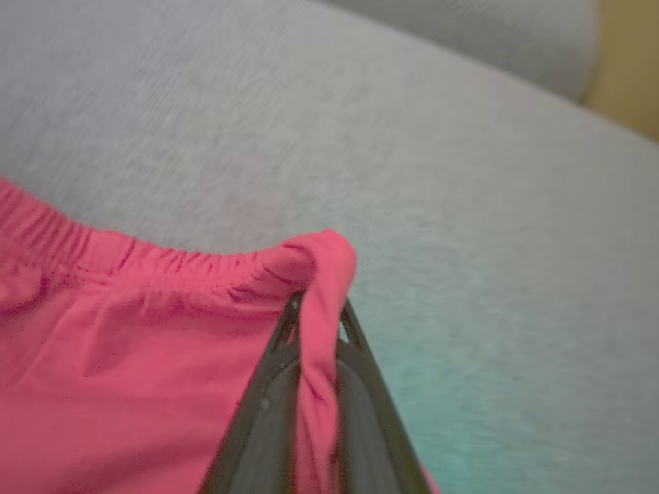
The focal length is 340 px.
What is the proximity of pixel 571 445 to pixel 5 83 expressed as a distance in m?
0.259

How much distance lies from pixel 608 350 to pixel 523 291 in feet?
0.151

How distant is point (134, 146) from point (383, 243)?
10.3 centimetres

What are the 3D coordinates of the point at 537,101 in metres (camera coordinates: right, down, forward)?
(0.128, -0.089, 0.219)

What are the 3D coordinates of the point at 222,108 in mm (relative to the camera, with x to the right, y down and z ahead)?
(-46, -59, 147)

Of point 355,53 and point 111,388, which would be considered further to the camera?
point 355,53

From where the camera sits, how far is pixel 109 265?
108mm

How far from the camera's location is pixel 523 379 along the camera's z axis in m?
0.127

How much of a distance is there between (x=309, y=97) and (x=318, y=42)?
46 mm

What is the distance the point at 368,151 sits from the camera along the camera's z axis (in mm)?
157

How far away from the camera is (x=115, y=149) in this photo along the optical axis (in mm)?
126

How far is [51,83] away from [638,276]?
0.911 feet

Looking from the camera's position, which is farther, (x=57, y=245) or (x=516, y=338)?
(x=516, y=338)

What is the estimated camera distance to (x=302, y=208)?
0.439 ft

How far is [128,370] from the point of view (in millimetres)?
96

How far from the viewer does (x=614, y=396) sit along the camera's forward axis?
136 mm

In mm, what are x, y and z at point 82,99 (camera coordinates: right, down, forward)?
(-98, -59, 132)

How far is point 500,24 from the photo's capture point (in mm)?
329

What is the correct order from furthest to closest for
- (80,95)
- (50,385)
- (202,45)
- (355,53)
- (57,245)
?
(355,53) → (202,45) → (80,95) → (57,245) → (50,385)

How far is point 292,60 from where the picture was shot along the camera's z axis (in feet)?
0.570

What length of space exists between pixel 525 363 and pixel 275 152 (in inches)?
5.12

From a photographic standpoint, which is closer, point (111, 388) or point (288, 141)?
point (111, 388)

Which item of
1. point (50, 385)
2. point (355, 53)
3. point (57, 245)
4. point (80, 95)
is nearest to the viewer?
point (50, 385)
